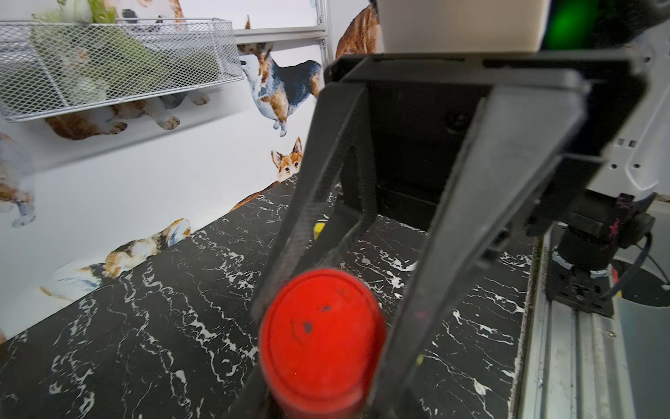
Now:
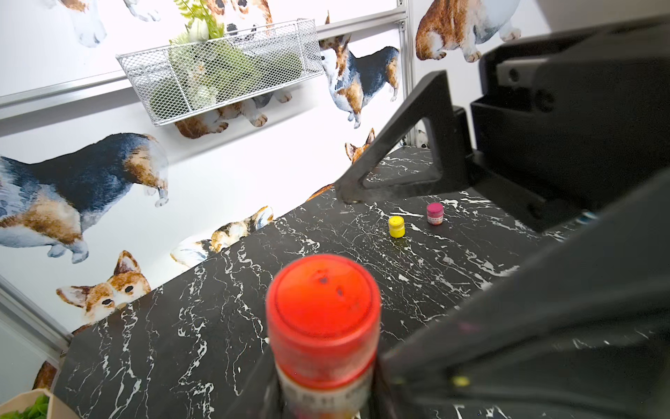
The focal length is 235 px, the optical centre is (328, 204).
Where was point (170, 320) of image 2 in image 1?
[37, 376]
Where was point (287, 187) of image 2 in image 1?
[206, 197]
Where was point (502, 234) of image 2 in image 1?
[407, 234]
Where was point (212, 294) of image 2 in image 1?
[104, 331]
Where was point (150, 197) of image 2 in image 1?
[6, 215]
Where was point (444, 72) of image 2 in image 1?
moved
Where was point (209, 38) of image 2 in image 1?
[93, 21]
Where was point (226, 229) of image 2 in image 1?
[127, 249]
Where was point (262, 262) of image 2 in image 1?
[174, 284]
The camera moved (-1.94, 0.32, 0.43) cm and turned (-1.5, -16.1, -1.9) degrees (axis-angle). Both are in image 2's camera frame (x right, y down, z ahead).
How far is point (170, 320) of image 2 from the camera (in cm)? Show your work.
In image 1: (37, 376)
Lens distortion: small, but non-square pixels can throw off triangulation
Estimated depth ≈ 47.1 cm
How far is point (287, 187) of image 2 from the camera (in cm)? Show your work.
In image 1: (206, 197)
Lens distortion: small
With the camera's turn undone = (206, 197) rotated by (1.5, 16.1, 1.9) degrees = (281, 189)
Shift in x = 281 - 287 = -6 px, too small to triangulate
Estimated depth ≈ 74.7 cm
